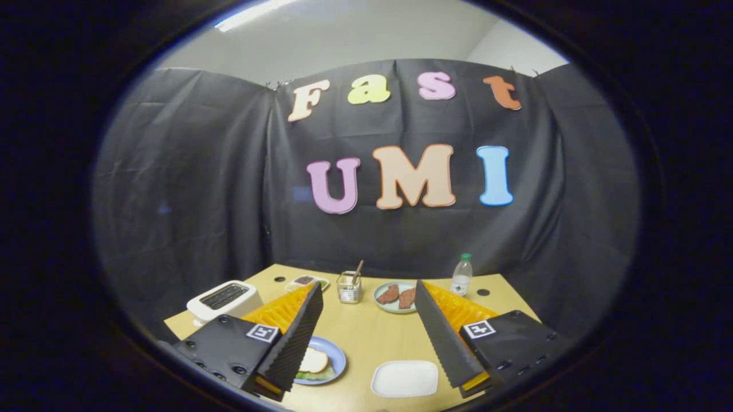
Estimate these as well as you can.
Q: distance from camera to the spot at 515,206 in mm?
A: 691
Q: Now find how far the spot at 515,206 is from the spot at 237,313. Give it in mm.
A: 1101
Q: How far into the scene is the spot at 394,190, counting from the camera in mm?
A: 840
